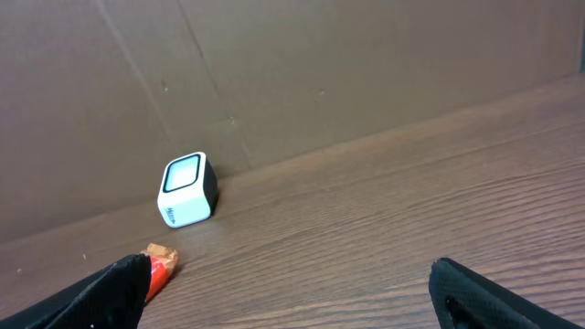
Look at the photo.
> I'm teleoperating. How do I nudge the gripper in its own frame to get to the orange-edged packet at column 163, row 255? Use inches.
7.5 to the left, 9.2 down and 10.5 forward
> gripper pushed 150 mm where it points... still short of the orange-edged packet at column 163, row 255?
Yes.
